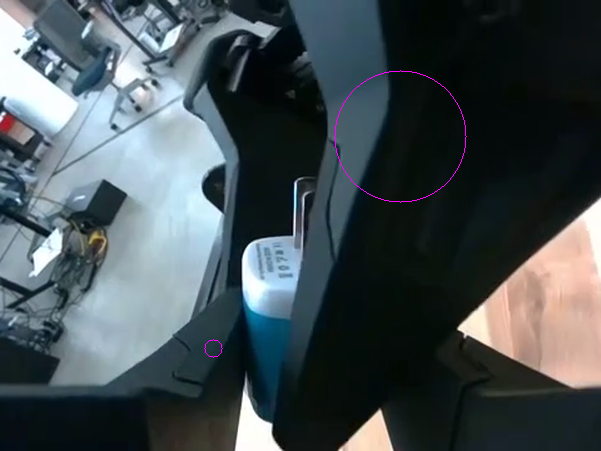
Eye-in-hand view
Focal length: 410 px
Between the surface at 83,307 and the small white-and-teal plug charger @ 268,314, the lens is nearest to the small white-and-teal plug charger @ 268,314.
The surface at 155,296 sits 2.10 m from the camera.
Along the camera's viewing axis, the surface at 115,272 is 2.51 m out.
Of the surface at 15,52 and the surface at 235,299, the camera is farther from the surface at 15,52.
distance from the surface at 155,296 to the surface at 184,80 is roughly 2.30 m
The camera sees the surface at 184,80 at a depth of 3.63 m.
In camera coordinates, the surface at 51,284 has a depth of 2.75 m.
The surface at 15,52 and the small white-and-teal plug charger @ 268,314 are 6.49 m apart.
